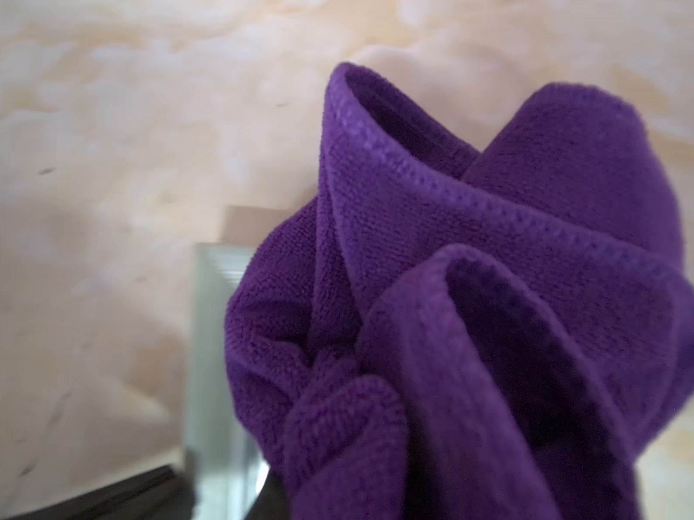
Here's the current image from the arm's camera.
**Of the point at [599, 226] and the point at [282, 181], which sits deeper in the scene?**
The point at [282, 181]

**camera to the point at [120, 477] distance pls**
112 millimetres

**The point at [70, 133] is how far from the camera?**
113 millimetres

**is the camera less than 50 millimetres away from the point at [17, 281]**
Nope

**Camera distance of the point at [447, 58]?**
123 millimetres

